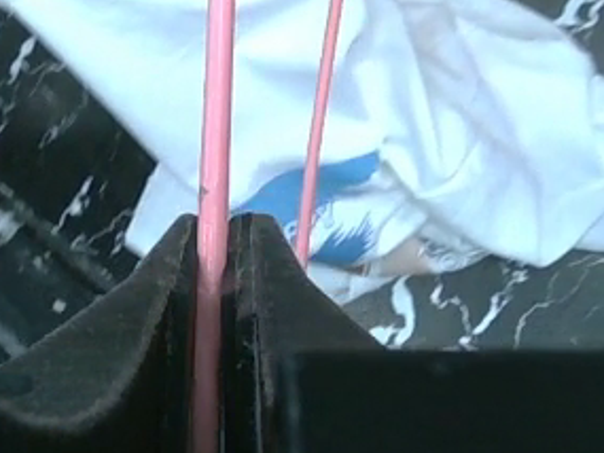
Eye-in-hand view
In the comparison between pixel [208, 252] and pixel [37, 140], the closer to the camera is pixel [208, 252].
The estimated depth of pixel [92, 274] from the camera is 22.1 inches.
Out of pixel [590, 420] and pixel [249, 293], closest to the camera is pixel [590, 420].
